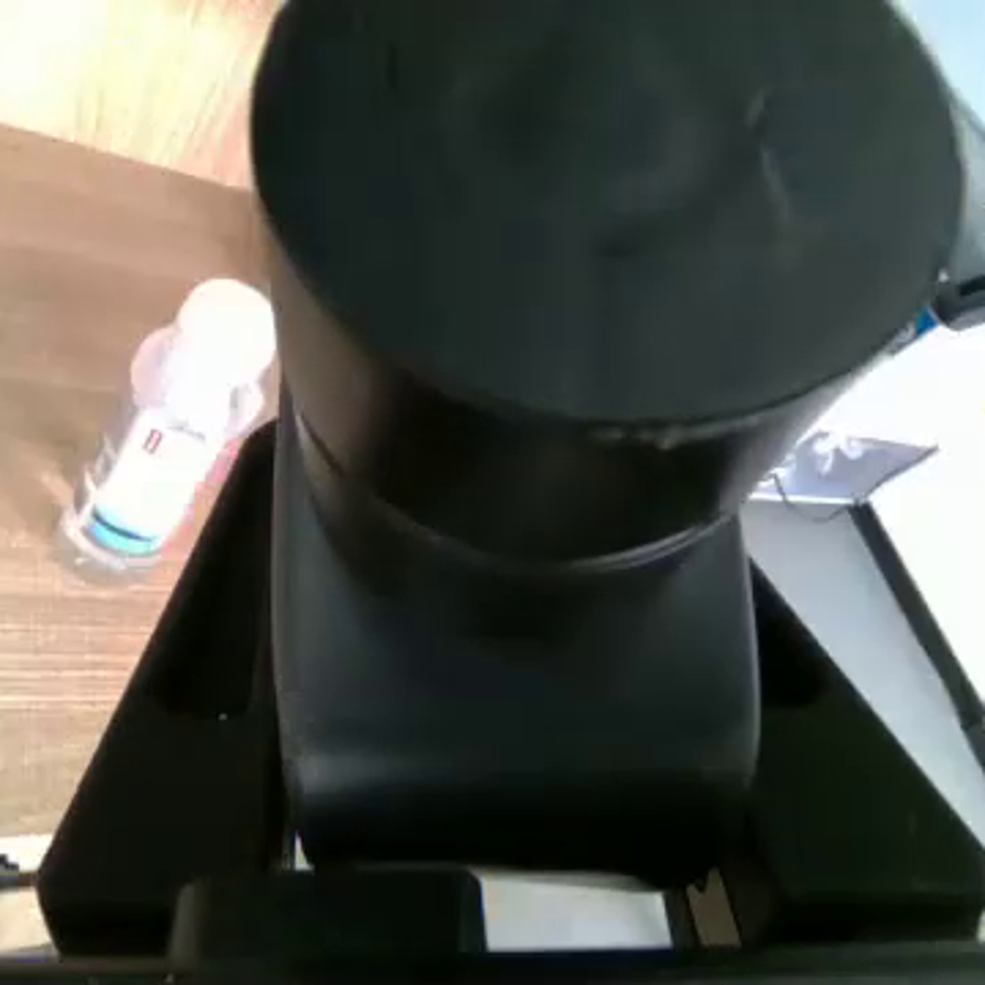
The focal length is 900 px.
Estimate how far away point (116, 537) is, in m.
0.465
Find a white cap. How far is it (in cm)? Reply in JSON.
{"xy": [225, 340], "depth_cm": 38.3}
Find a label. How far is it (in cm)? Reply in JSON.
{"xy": [165, 452], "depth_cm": 41.4}
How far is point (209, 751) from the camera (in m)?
0.080
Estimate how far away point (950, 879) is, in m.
0.071
